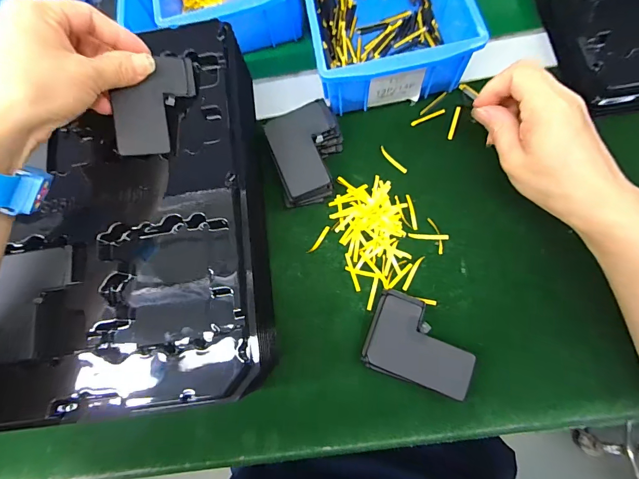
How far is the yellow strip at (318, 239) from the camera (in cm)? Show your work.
Edge pixels: (329, 226), (310, 252)
Actual size ≈ 2.9 cm
Apparent size = √((329 − 310)² + (252 − 226)²) = 32 px
Focal length ≈ 350 px
Depth = focal length × actual size ÷ apparent size = 350 × 2.9 ÷ 32 = 31.7 cm
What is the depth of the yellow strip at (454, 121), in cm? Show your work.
Edge pixels: (459, 106), (449, 140)
Actual size ≈ 3.3 cm
Apparent size = √((459 − 449)² + (140 − 106)²) = 35 px
Depth = focal length × actual size ÷ apparent size = 350 × 3.3 ÷ 35 = 33.0 cm
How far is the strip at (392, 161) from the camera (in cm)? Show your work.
Edge pixels: (380, 148), (406, 173)
Actual size ≈ 3.3 cm
Apparent size = √((406 − 380)² + (173 − 148)²) = 36 px
Depth = focal length × actual size ÷ apparent size = 350 × 3.3 ÷ 36 = 32.1 cm
